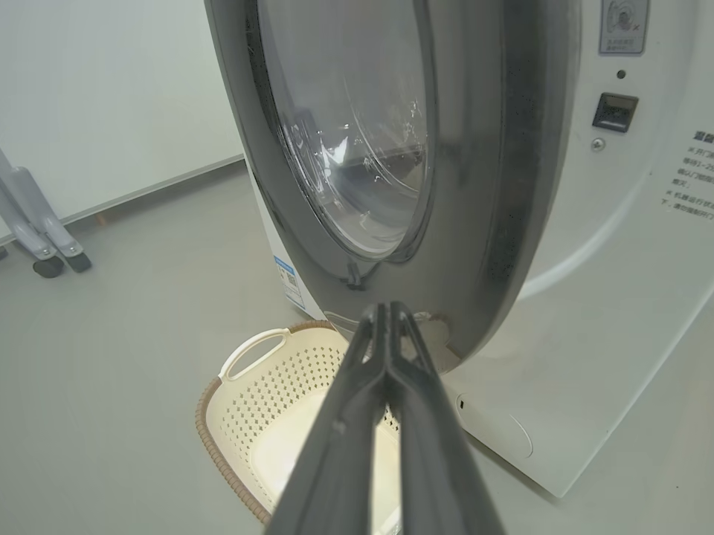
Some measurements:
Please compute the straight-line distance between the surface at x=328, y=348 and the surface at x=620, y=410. 0.385 m
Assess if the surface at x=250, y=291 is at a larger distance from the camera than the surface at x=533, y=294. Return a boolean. true
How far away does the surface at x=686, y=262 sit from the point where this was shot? 0.208 m
